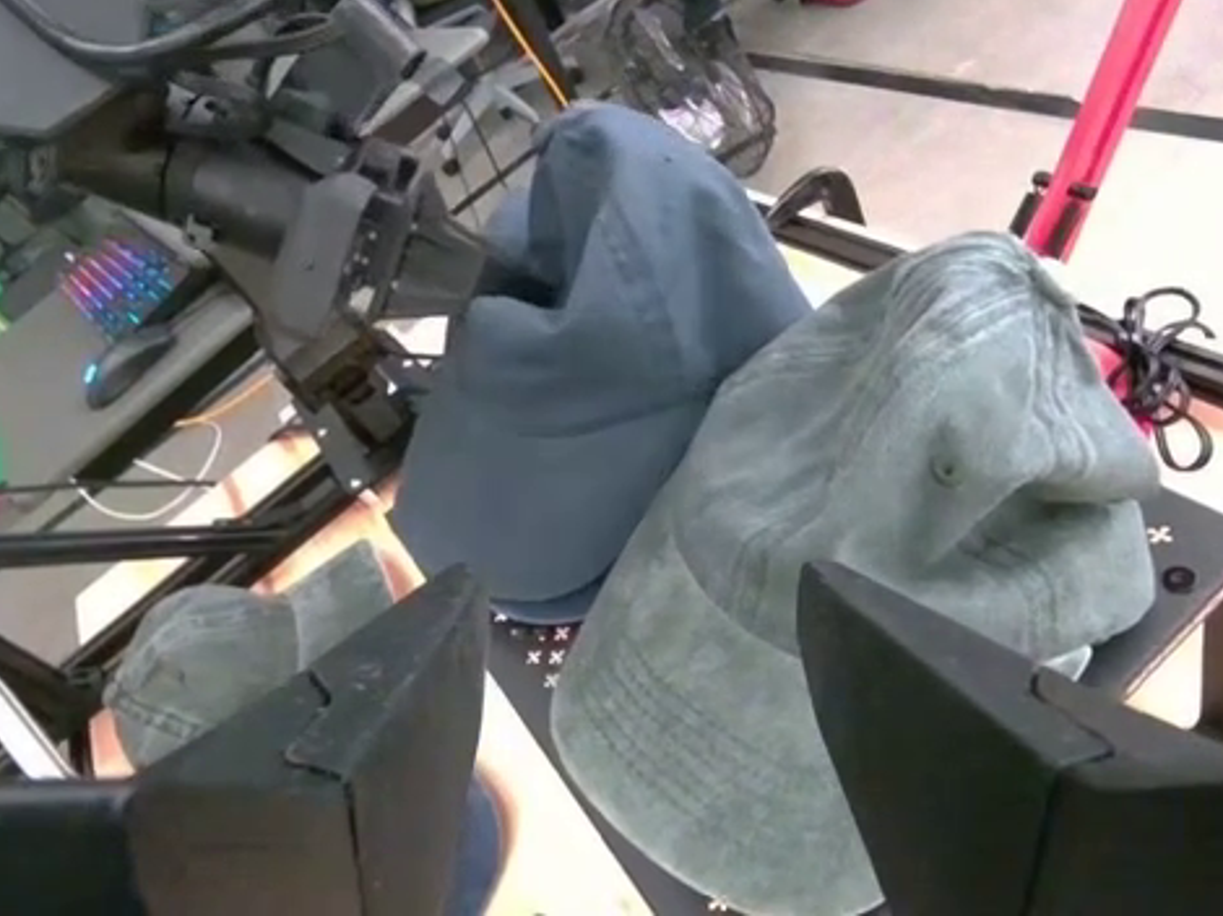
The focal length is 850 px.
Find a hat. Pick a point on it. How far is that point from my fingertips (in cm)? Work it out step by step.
Where the fingertips would meet: at (656, 589), depth ≈ 10.9 cm
Hat: at (919, 451), depth ≈ 22.5 cm
Forward = object depth − fingertip depth = 22.5 − 10.9 = 11.6 cm
Right of the fingertips ≈ 8.2 cm
Down from the fingertips ≈ -1.7 cm
Straight-line distance = √(forward² + right² + down²) = √(11.6² + 8.2² + (-1.7)²) = 14.3 cm
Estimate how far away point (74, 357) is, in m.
1.203
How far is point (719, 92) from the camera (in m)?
2.344
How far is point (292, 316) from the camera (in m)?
0.285
